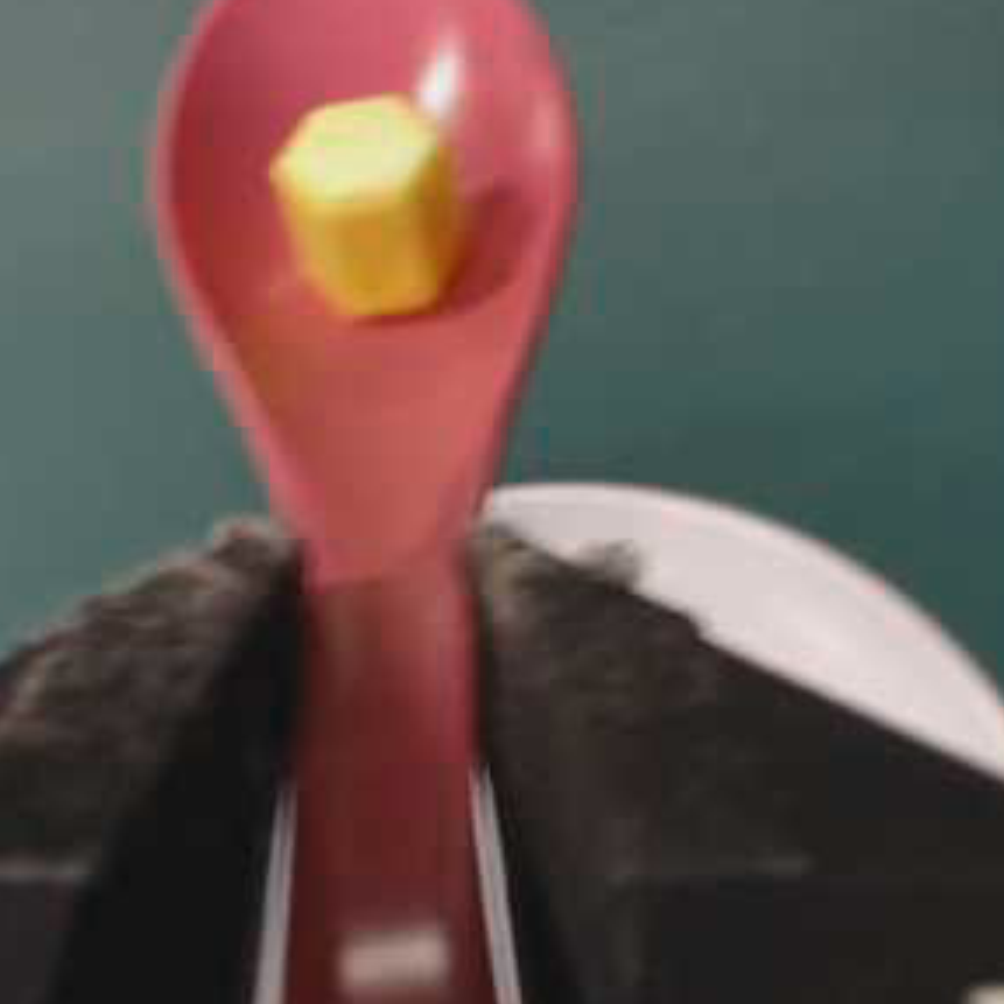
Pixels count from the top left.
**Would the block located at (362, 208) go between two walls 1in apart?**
Yes.

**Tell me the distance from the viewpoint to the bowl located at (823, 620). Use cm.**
It's 35.9cm away.

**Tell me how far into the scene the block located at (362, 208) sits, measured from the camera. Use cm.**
I'd estimate 18.8cm.

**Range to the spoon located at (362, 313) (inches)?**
7.8in, roughly.

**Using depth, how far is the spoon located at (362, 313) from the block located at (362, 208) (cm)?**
approx 1.2cm

